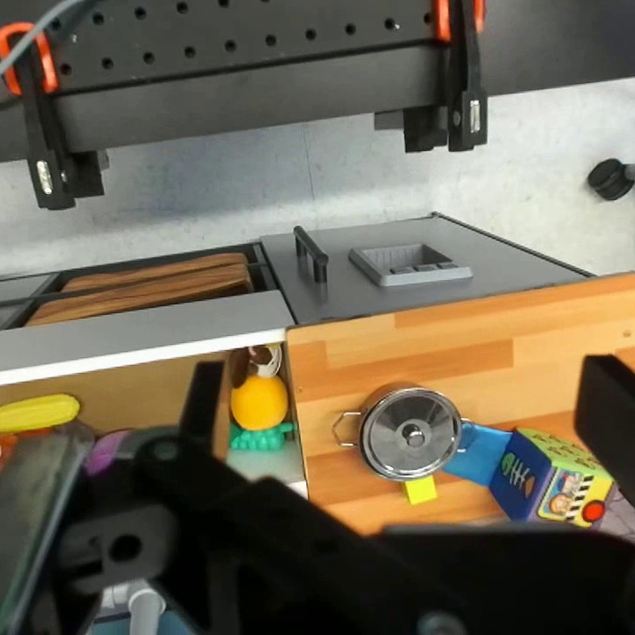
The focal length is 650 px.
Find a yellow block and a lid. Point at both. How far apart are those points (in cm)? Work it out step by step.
Yellow block: pixel (420, 488), depth ≈ 67.4 cm
Lid: pixel (412, 424), depth ≈ 64.1 cm
Offset in the image plane ≈ 7.3 cm
Depth offset = 67.4 - 64.1 = 3.3 cm
Straight-line distance = √(offset in the image plane² + depth offset²) = √(7.3² + 3.3²) = 8.0 cm
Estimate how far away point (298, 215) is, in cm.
120.0
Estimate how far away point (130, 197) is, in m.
1.17
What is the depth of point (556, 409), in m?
0.67
